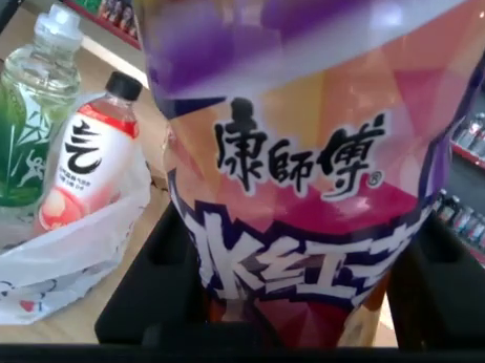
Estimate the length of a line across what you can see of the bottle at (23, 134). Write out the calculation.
Actual size: about 22.3 cm
Opposite edges: (0, 211), (63, 7)
Apparent size = sqrt((63 - 0)^2 + (211 - 7)^2) = 214 px
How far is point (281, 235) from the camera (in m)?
0.06
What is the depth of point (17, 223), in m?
0.37
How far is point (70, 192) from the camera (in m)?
0.33
